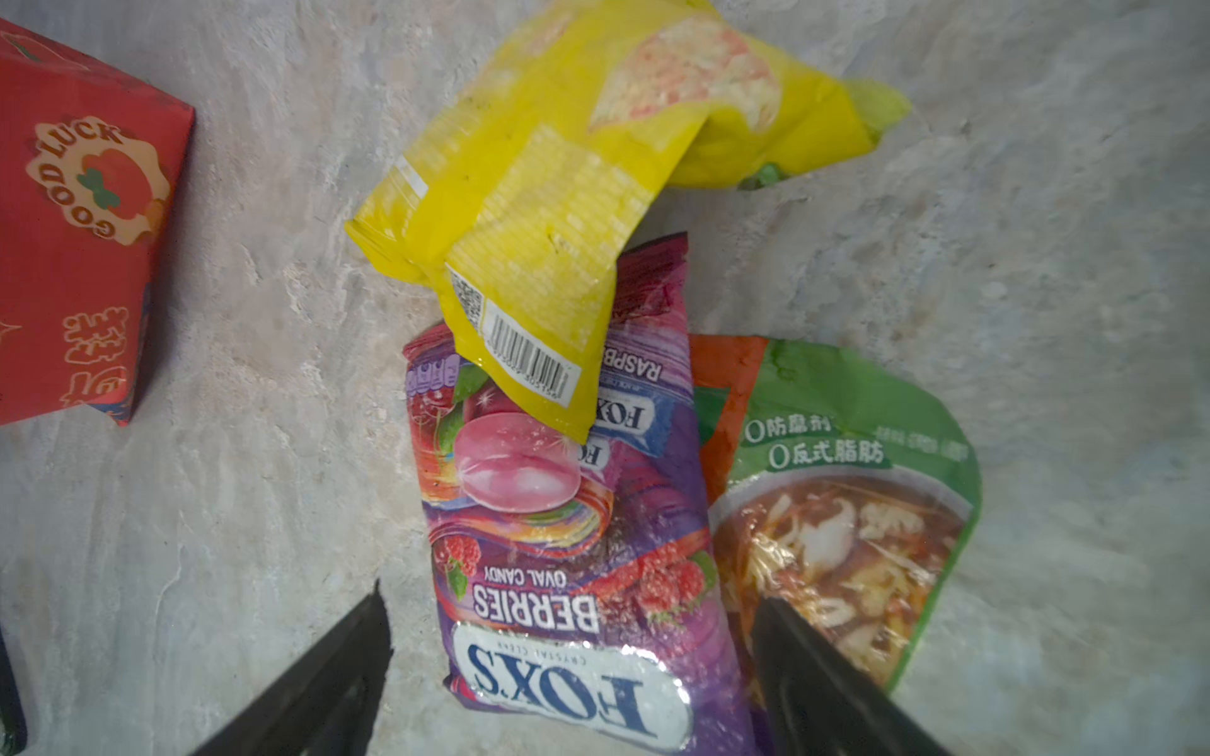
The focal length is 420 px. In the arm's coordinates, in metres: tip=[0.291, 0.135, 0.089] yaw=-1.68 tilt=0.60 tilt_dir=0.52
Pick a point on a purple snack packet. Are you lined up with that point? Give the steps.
Purple snack packet: pixel (586, 634)
Where the gripper would land if lowered straight down: (612, 559)
Error right in the image: about -0.009 m
Error up in the image: about -0.024 m
Image right, in the arm's axes = (cos(yaw), sin(yaw)) = (cos(-1.68), sin(-1.68)) = (-0.109, -0.994)
Image up, in the arm's axes = (-sin(yaw), cos(yaw)) = (0.994, -0.109)
Move = error right * image right + error up * image up = -0.009 * (-0.109, -0.994) + (-0.024) * (0.994, -0.109) = (-0.023, 0.012) m
New position = tip + move = (0.291, 0.135) + (-0.023, 0.012) = (0.268, 0.147) m
Length of the move = sqrt((-0.023)^2 + 0.012^2) = 0.026 m
Lined up (within 0.02 m)? 0.026 >= 0.02, so no
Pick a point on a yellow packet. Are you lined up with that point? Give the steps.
Yellow packet: pixel (624, 98)
Where the gripper would land if lowered straight down: (612, 559)
Error right in the image: about 0.012 m
Error up in the image: about 0.110 m
Image right, in the arm's axes = (cos(yaw), sin(yaw)) = (cos(-1.68), sin(-1.68)) = (-0.109, -0.994)
Image up, in the arm's axes = (-sin(yaw), cos(yaw)) = (0.994, -0.109)
Move = error right * image right + error up * image up = 0.012 * (-0.109, -0.994) + 0.110 * (0.994, -0.109) = (0.108, -0.024) m
New position = tip + move = (0.291, 0.135) + (0.108, -0.024) = (0.399, 0.111) m
Length of the move = sqrt(0.108^2 + (-0.024)^2) = 0.111 m
Lined up (within 0.02 m)? 0.111 >= 0.02, so no
